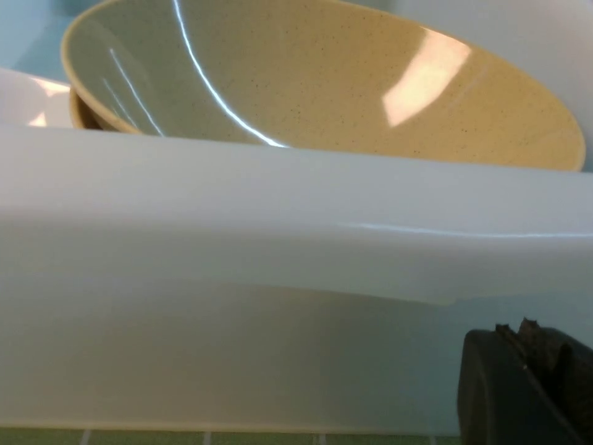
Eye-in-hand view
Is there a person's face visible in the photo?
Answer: No
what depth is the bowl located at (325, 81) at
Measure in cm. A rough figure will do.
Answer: 34 cm.
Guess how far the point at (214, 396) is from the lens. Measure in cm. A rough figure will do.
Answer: 20 cm.
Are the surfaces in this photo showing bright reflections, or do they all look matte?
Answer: Bright reflections
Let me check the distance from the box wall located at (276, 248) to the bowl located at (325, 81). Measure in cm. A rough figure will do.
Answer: 24 cm.
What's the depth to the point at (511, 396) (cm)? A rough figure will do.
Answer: 9 cm.
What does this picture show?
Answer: A close-up of a glossy whitish wall with a speckled yellowish-tan bowl tilted behind it, and part of a dark gripper at the lower right.
